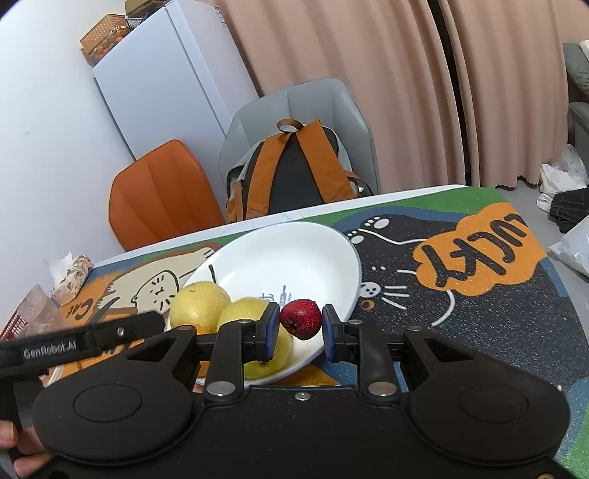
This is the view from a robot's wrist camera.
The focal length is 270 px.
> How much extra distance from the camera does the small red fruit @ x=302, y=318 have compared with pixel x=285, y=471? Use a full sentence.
Along the viewing axis, the small red fruit @ x=302, y=318 lies beyond pixel x=285, y=471 by 0.088 m.
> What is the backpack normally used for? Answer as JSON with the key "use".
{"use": "carrying belongings"}
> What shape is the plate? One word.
Round
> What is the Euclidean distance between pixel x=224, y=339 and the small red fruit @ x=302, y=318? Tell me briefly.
Pixel x=224, y=339 and the small red fruit @ x=302, y=318 are 0.047 m apart.
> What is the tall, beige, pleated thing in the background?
A curtain
